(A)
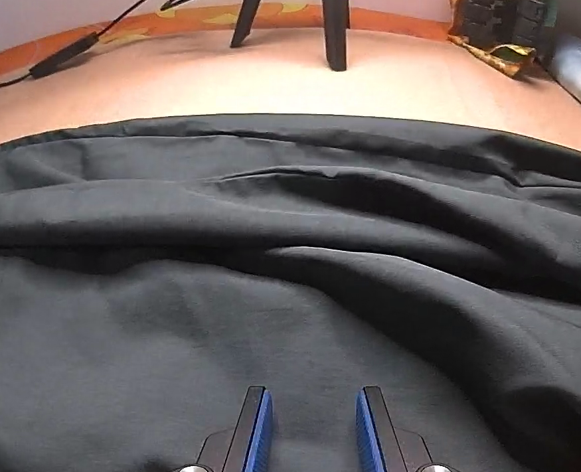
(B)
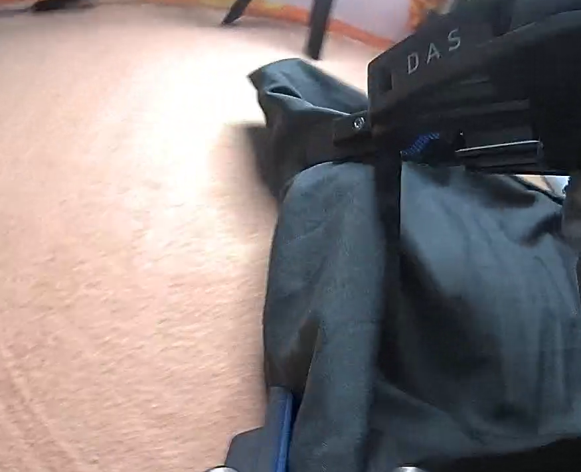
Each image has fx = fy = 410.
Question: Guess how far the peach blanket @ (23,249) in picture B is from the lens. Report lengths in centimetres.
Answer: 14.3 centimeters

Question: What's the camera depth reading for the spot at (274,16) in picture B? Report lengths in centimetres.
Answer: 38.6 centimeters

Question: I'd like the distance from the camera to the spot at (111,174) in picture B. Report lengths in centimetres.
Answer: 18.2 centimeters

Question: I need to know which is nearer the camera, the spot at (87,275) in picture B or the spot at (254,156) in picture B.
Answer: the spot at (87,275) in picture B

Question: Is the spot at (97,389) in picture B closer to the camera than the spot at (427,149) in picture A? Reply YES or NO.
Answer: YES

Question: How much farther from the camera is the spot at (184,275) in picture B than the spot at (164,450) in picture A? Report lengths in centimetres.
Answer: 5.2 centimeters

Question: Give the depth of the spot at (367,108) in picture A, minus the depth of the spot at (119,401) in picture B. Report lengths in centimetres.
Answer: 13.5 centimeters

